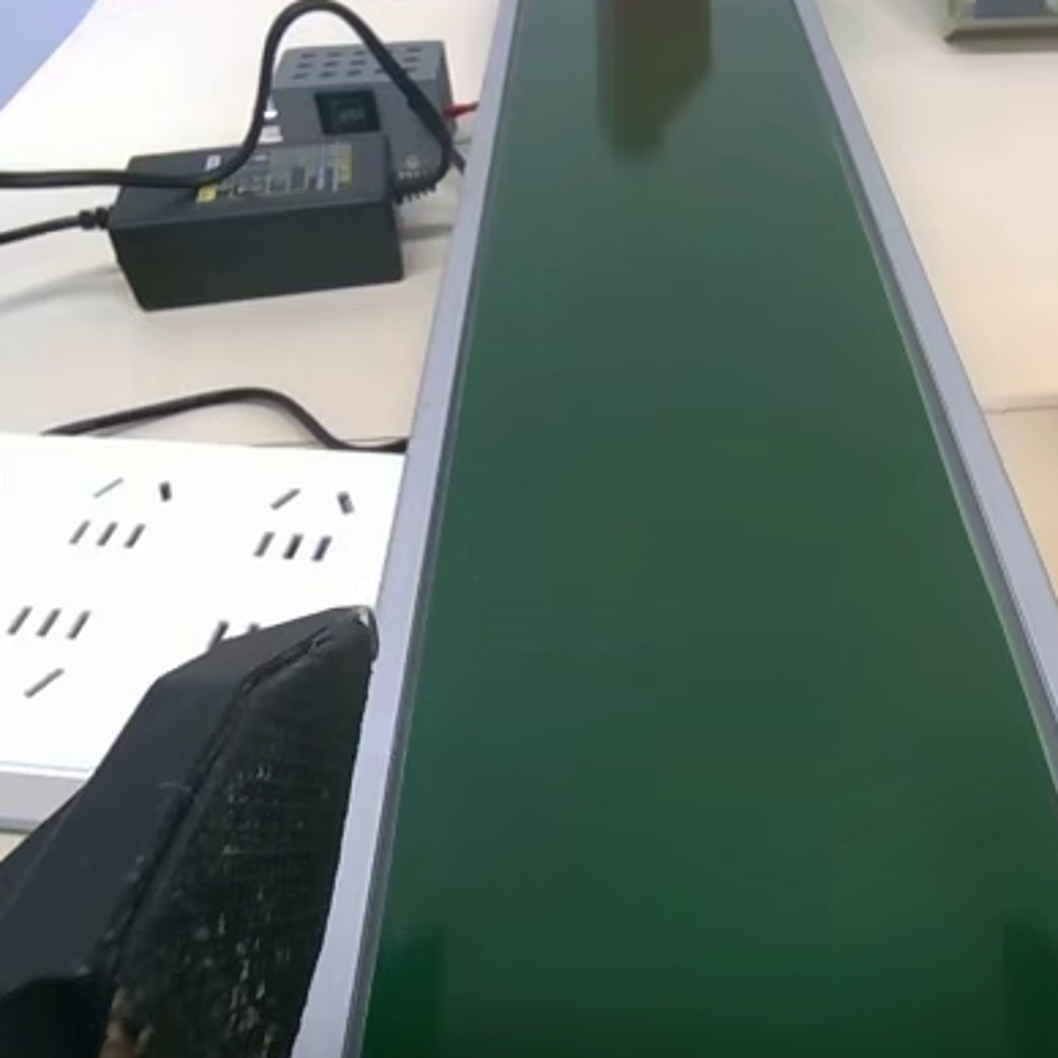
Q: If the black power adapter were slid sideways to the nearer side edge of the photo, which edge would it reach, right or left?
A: left
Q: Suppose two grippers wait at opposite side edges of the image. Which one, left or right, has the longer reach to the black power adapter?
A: right
